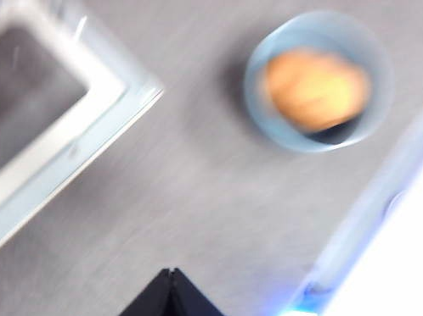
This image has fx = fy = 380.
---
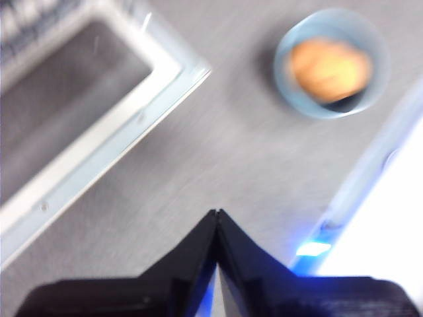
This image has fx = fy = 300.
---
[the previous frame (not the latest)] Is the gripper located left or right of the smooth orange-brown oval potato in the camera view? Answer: left
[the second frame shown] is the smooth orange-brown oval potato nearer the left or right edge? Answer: right
